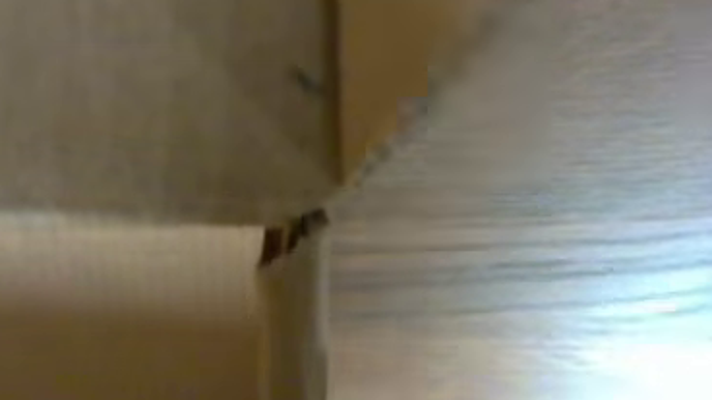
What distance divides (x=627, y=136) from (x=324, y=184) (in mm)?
80

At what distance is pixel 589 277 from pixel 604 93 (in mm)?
52

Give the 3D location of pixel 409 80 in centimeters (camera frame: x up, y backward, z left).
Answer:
(3.0, -16.2, -1.3)

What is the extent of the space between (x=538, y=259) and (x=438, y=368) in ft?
0.146

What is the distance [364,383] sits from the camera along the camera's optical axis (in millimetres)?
192

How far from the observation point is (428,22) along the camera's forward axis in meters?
0.158

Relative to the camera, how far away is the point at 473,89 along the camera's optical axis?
164 millimetres

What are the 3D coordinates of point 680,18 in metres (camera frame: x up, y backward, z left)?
(0.044, -0.160, -0.078)

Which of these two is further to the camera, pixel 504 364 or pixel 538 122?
pixel 504 364

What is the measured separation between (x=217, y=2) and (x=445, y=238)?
8.7 cm

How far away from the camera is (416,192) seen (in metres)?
0.173

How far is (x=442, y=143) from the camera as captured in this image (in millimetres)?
168

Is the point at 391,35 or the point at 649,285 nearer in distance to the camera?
the point at 391,35

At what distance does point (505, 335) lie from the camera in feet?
0.619

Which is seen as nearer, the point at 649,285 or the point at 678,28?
the point at 678,28

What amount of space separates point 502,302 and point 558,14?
0.261ft

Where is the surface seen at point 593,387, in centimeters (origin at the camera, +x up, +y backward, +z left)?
(-5.8, -19.6, -7.2)

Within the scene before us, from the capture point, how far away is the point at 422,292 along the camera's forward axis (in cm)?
18.3

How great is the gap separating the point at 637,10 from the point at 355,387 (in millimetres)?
129

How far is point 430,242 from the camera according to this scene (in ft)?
0.583

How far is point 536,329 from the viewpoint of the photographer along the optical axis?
188mm
